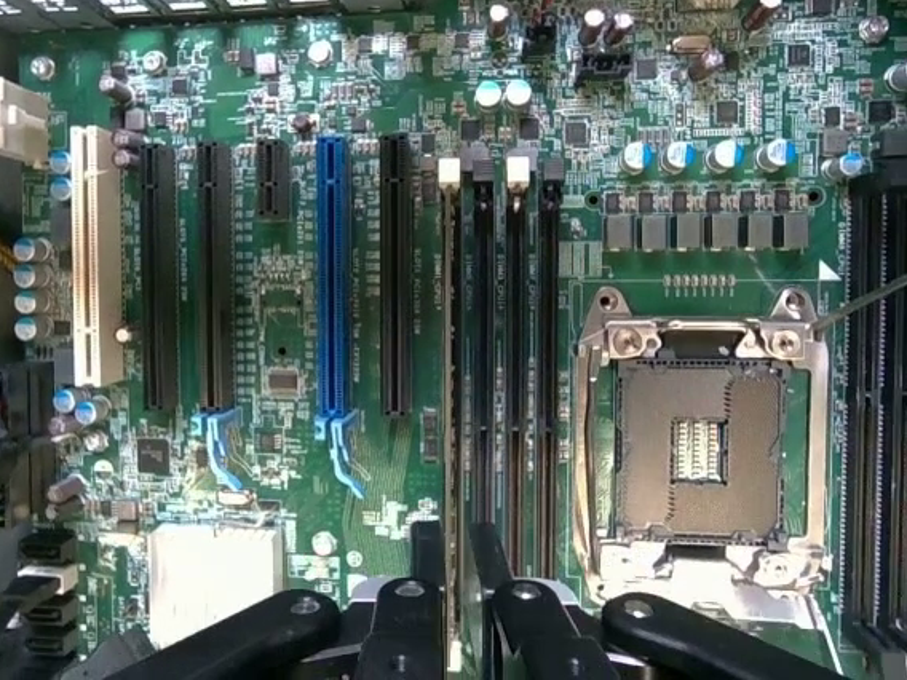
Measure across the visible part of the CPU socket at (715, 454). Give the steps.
Real size ≈ 7.7 cm
Endpoints: (572, 453), (824, 456)
Size in the image = √((824 − 572)² + (456 − 453)²) = 252 px
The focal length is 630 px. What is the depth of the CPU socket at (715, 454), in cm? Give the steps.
Depth = focal length × real size ÷ size in the image = 630 × 7.7 ÷ 252 = 19.2 cm
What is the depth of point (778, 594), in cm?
19.4
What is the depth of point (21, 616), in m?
0.22
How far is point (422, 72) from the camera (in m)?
0.21
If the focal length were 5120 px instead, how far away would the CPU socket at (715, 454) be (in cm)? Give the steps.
Depth = focal length × real size ÷ size in the image = 5120 × 7.7 ÷ 252 = 156.4 cm
